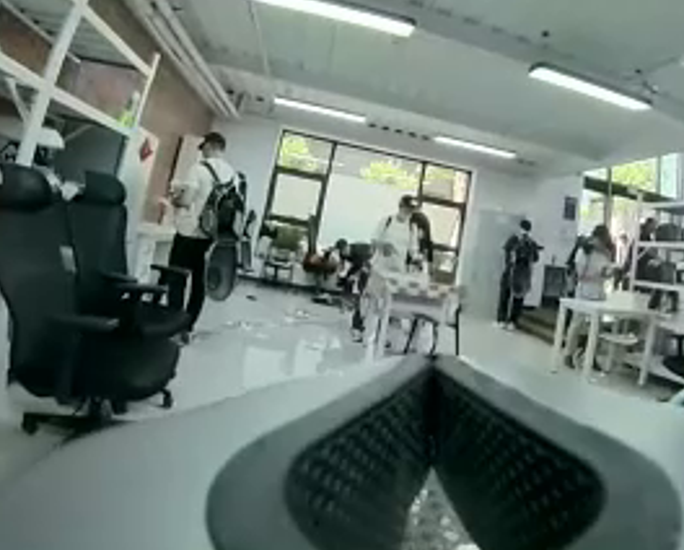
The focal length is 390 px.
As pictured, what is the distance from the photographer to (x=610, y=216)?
14.027 feet

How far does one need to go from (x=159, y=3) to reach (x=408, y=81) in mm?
2684

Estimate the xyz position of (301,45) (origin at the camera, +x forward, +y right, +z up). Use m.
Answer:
(3.671, -0.513, 2.350)

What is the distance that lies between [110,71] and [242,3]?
1.313m

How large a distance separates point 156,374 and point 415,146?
421.2cm

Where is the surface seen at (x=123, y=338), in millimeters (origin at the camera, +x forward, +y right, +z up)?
(1783, -986, -316)

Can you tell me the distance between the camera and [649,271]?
11.256 feet

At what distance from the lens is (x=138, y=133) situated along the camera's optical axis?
2.650 meters

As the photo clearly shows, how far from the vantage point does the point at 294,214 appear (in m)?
5.420

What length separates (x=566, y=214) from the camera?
4.642 meters

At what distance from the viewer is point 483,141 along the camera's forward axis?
176.66 inches

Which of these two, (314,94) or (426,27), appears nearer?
(426,27)

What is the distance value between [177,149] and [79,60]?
2.664 meters

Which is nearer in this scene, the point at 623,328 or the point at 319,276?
the point at 623,328

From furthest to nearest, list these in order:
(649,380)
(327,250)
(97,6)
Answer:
(327,250) > (649,380) > (97,6)

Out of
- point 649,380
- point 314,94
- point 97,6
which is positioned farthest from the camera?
point 314,94

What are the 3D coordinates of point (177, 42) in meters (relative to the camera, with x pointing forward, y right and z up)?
(3.366, -1.722, 2.142)

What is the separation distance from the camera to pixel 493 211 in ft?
15.571

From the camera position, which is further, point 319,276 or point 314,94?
point 319,276

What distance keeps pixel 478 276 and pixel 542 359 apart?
4.392 feet

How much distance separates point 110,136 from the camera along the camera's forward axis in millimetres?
2501

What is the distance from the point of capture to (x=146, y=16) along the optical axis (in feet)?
9.057

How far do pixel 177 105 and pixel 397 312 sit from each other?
3.697 metres
